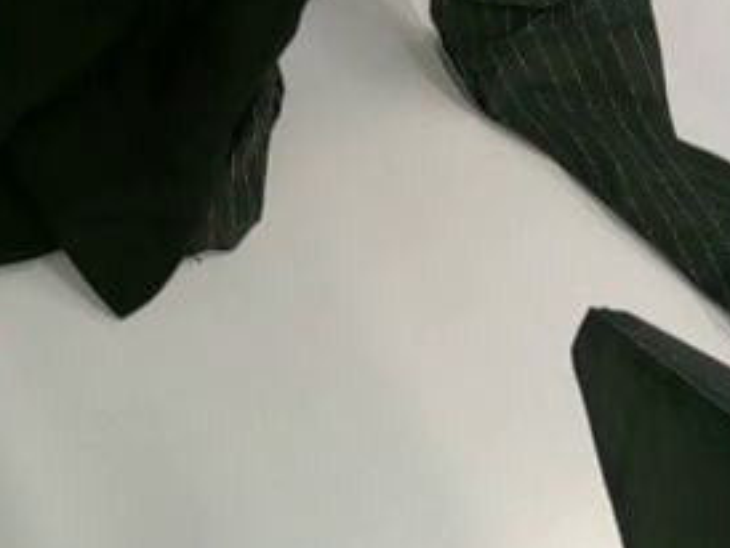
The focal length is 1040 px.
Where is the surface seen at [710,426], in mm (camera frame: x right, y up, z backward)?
(35, -16, -110)

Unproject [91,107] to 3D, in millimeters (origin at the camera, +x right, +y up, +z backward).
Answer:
(-107, 65, -397)

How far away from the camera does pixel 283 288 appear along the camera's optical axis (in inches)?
19.45

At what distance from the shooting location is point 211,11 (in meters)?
0.352

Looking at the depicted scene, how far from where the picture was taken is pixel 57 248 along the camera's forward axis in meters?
0.465

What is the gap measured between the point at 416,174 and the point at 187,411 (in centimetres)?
17.5

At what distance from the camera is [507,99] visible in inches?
21.80

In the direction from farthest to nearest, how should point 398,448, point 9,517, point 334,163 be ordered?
1. point 334,163
2. point 398,448
3. point 9,517

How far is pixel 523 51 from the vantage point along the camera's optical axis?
525 millimetres

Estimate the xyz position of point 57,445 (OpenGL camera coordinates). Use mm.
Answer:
(-130, -72, -436)

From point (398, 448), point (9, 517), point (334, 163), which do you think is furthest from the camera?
point (334, 163)

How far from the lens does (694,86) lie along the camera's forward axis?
0.617 meters

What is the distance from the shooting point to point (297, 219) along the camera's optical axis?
1.682 ft

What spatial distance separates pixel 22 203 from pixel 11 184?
0.012 m

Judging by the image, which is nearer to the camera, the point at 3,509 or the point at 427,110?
the point at 3,509

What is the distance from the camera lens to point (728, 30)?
2.116ft

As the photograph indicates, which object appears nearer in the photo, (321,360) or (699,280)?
(321,360)

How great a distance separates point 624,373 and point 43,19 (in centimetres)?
27.6

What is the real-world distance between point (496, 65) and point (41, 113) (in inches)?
9.62

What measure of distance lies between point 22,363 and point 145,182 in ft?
0.328

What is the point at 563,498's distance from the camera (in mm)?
481

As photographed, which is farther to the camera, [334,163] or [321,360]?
[334,163]

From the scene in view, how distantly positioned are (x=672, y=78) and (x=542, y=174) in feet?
0.390
